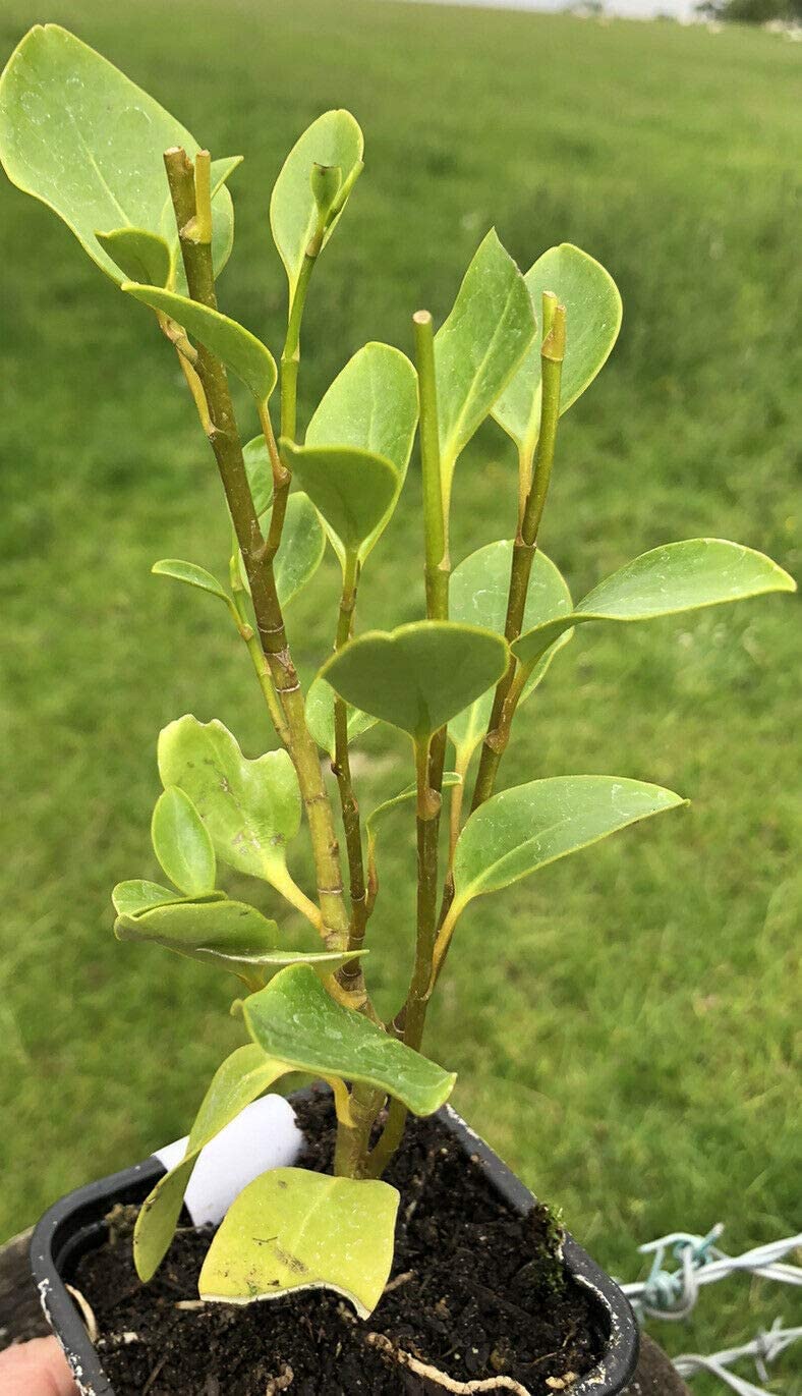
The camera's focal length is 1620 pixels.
Question: Next, the distance between the spot at pixel (x=371, y=415) and the glossy green leaf at (x=478, y=346).
a. 6 cm
b. 2 cm
c. 3 cm
Answer: c. 3 cm

Question: Determine whether the glossy green leaf at (x=478, y=346) is located at a distance greater than 13 cm from the camera.
a. No
b. Yes
Answer: b. Yes

Question: What's the camera's distance to the branching stem at (x=263, y=565)?
a. 9 cm
b. 27 cm
c. 16 cm
Answer: b. 27 cm

Question: What's the z-distance of the spot at pixel (x=474, y=343) from the camera?
a. 26 cm
b. 14 cm
c. 8 cm
Answer: a. 26 cm

Question: How far is the branching stem at (x=263, y=565) from the spot at pixel (x=474, y=343)?
a. 8 cm
b. 5 cm
Answer: b. 5 cm

